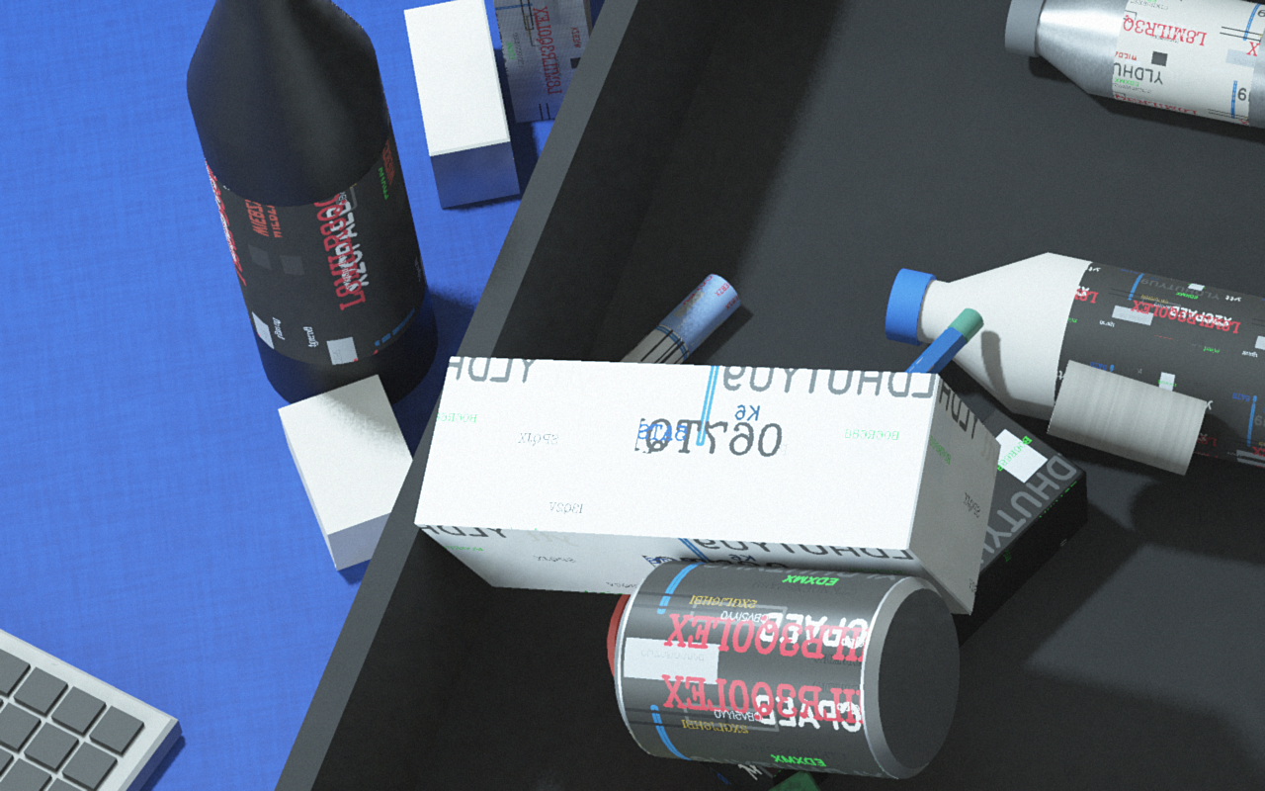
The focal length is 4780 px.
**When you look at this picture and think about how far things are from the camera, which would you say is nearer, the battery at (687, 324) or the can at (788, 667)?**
can

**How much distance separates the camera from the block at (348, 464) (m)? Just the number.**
1.96

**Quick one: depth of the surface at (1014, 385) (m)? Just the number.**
1.93

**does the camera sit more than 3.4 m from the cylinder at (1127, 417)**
no

